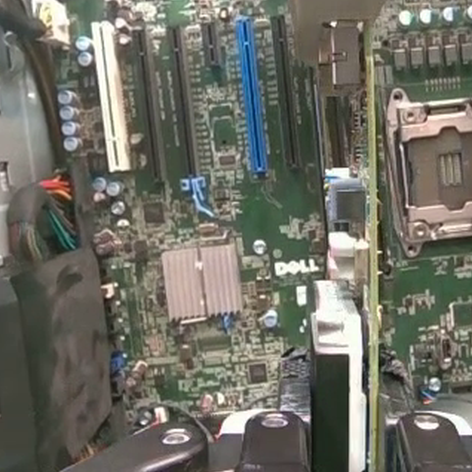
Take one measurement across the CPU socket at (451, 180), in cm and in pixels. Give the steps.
Actual size ~ 8.4 cm
Edges: (443, 101), (457, 238)
Apparent size = sqrt((457 - 443)**2 + (238 - 101)**2) = 138 px
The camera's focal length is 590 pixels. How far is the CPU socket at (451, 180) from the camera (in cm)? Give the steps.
Depth = focal length * actual size / apparent size = 590 * 8.4 / 138 = 35.9 cm
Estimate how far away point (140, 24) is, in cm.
34.5
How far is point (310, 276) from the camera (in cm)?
36.0
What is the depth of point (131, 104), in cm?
34.7
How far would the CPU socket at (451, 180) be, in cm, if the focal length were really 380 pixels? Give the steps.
Depth = focal length * actual size / apparent size = 380 * 8.4 / 138 = 23.1 cm
